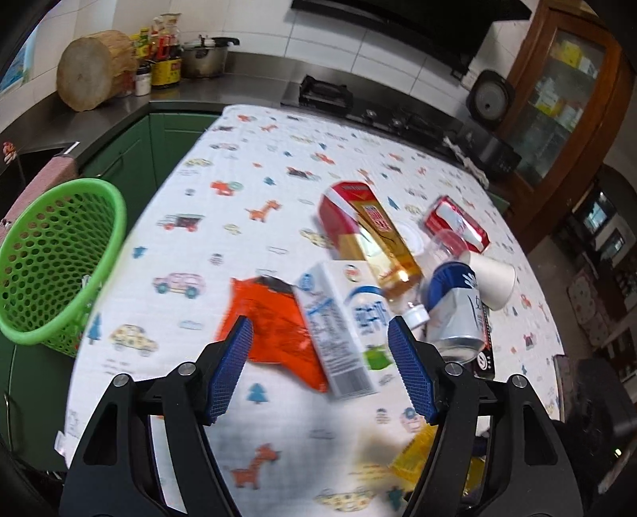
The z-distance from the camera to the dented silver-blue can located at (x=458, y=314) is 20.4 cm.
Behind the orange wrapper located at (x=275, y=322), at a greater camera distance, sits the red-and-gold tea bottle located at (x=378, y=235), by 5.8 cm.
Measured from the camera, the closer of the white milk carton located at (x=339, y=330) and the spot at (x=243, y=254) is the white milk carton located at (x=339, y=330).
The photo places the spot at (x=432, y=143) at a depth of 87.4 cm.
